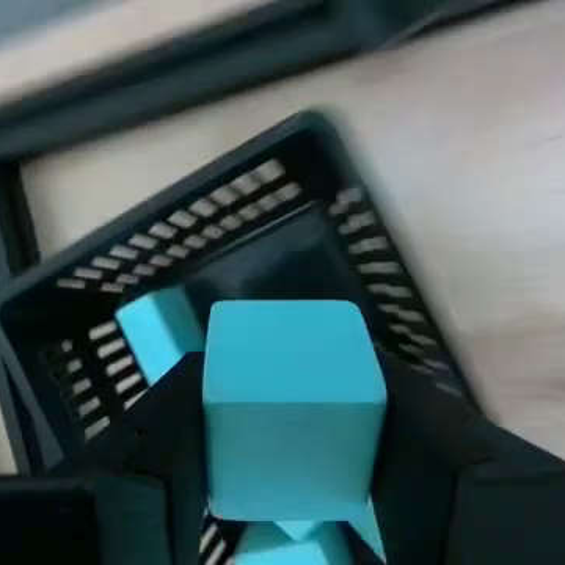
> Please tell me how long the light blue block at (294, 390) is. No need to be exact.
Around 41 mm
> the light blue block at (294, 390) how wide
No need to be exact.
Around 29 mm
